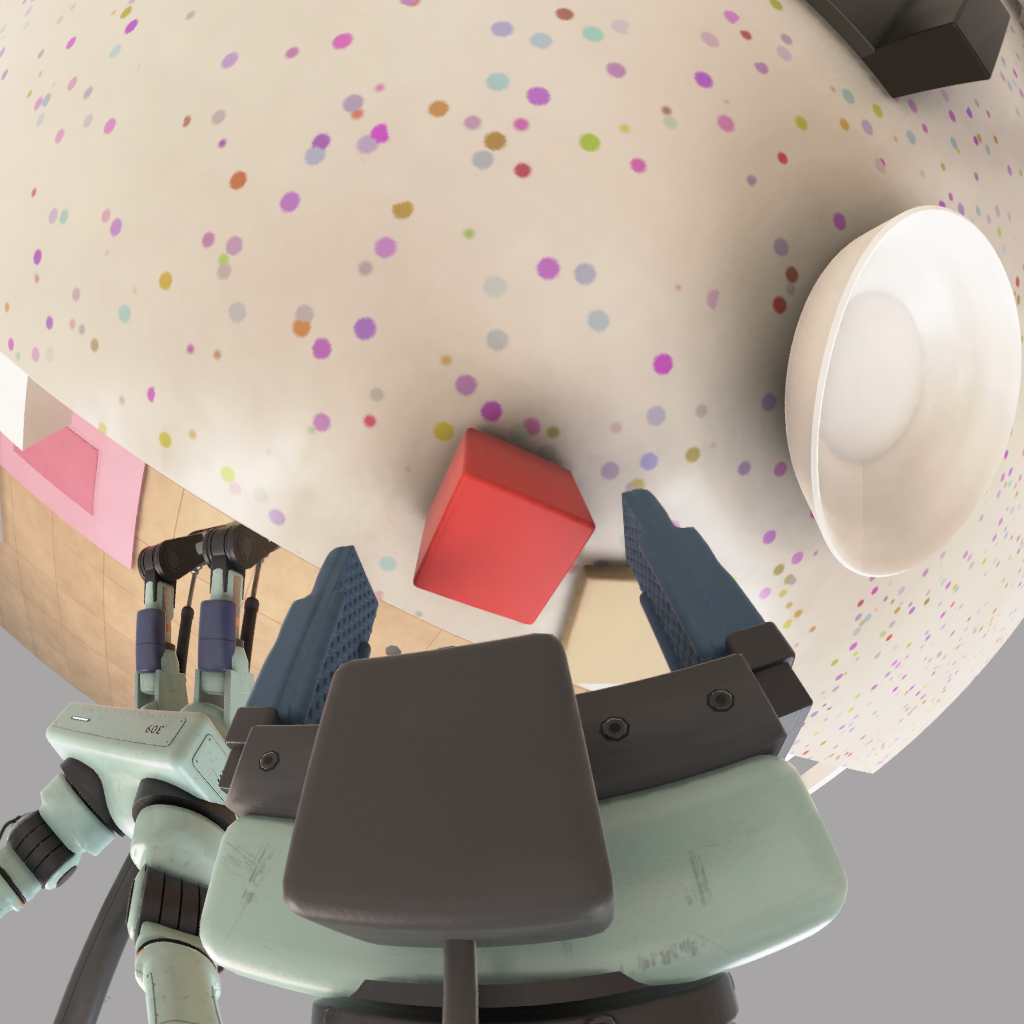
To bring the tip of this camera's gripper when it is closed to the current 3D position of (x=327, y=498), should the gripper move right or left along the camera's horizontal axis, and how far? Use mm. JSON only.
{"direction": "left", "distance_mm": 74}

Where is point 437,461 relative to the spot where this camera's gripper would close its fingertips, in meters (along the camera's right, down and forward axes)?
(-0.024, -0.035, 0.024)

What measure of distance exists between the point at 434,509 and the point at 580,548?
0.06 metres

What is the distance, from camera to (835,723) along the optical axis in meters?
0.33

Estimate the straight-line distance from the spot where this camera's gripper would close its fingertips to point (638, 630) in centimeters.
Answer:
10.5

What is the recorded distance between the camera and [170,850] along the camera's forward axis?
29.6 cm

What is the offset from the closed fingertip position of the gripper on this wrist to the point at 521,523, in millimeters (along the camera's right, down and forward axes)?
(10, -11, -15)

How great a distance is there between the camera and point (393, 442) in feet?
0.58

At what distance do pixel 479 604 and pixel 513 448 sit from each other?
0.06 metres

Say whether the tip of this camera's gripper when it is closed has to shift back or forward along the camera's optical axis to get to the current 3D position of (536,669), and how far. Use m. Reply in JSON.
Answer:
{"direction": "back", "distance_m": 0.108}

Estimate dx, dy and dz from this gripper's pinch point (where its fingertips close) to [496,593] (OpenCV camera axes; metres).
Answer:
(0.002, 0.014, -0.002)

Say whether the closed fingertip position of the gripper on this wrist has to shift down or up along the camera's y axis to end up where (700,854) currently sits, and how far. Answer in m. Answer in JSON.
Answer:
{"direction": "down", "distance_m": 0.029}

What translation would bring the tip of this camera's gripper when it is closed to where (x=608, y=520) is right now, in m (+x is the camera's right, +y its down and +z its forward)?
(0.051, -0.010, 0.043)

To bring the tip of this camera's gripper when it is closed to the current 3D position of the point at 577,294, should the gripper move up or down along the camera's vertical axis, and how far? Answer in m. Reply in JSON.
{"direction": "up", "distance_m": 0.096}

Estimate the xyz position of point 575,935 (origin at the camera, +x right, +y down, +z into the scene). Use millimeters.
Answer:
(7, 44, 31)

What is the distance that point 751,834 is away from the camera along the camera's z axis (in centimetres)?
4.1

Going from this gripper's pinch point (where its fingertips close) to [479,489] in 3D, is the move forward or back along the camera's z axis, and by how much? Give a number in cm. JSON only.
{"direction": "back", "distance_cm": 2.2}

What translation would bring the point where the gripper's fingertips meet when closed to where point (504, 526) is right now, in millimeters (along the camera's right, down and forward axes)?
(5, -10, -15)

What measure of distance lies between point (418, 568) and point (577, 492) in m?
0.06

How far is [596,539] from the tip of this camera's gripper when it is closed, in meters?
0.07
